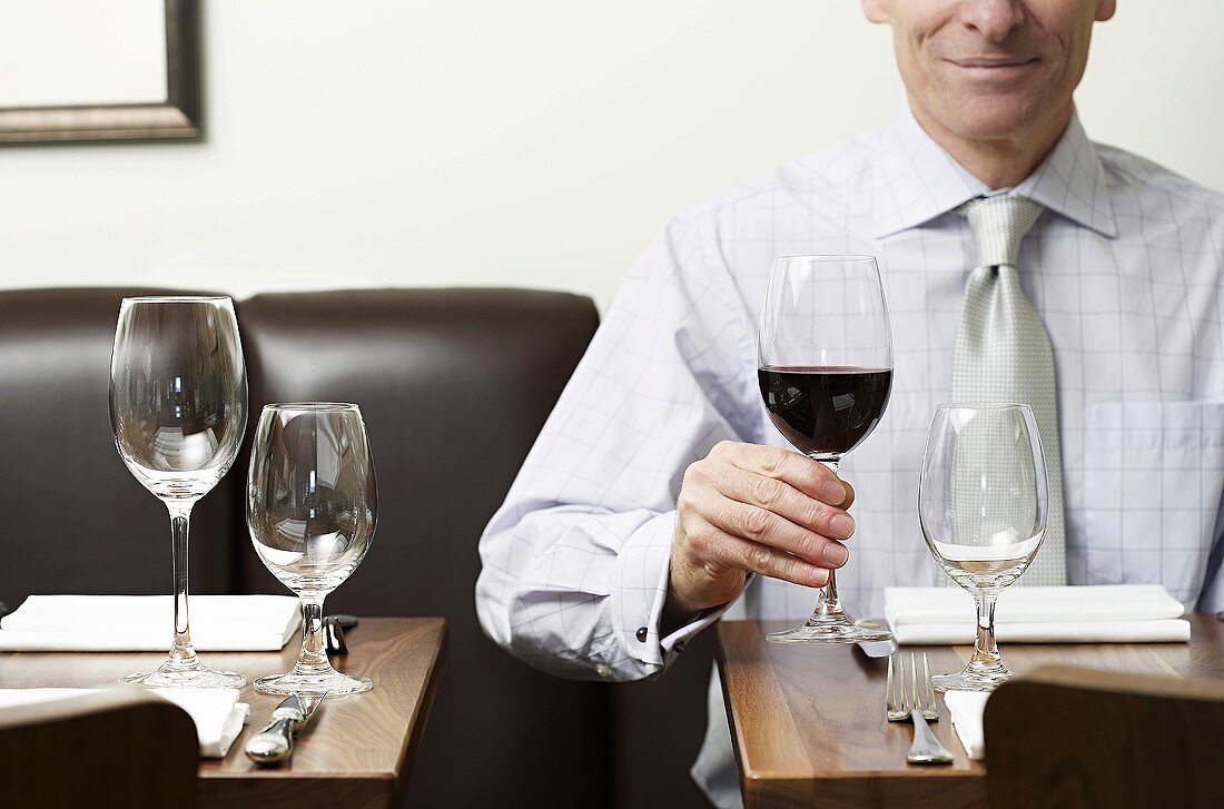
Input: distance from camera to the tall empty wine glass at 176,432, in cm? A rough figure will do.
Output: 116 centimeters.
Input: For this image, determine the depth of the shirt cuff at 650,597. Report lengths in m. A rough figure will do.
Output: 1.31 meters.
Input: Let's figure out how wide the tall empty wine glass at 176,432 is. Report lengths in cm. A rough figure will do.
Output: 7 centimeters.
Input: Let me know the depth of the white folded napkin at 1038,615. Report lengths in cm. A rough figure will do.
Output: 123 centimeters.
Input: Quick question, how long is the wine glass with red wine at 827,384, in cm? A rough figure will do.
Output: 23 centimeters.
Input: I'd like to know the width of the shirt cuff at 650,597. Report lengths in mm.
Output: 74 millimeters.
